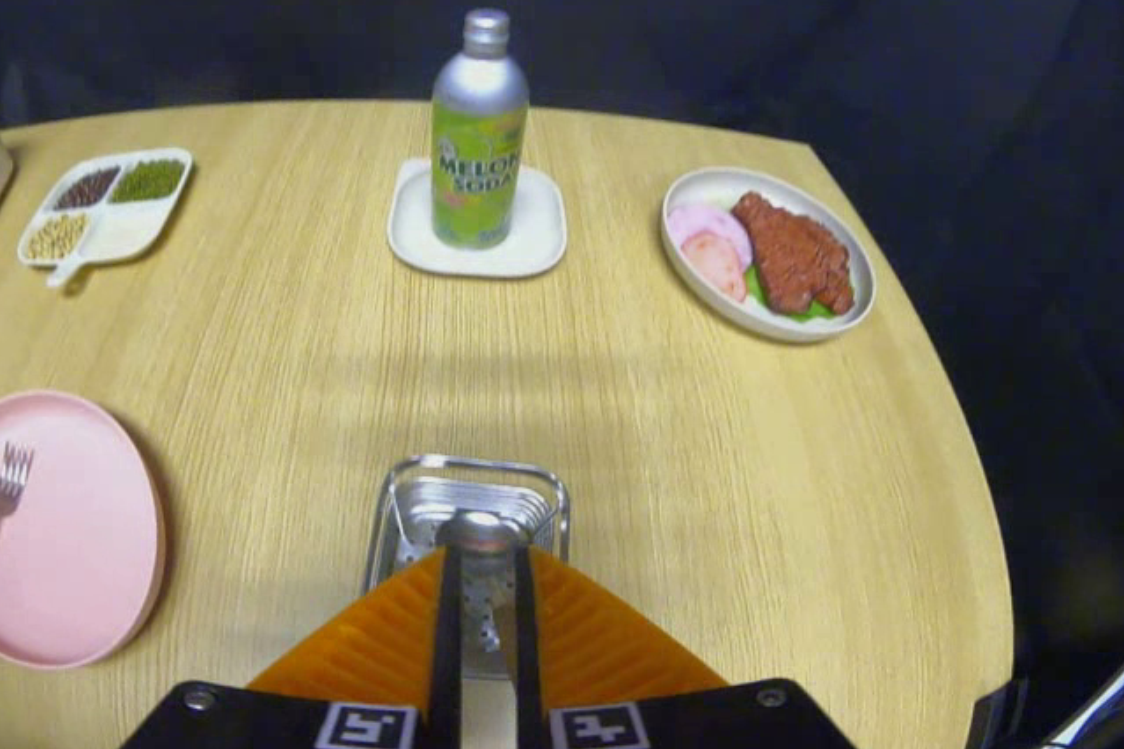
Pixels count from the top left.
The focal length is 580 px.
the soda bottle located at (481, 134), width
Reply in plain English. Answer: 5.8 cm or so.
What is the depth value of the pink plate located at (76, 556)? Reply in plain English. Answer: Looks like 24.8 cm.
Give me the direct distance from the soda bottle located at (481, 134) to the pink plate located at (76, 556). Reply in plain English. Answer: Roughly 38.6 cm.
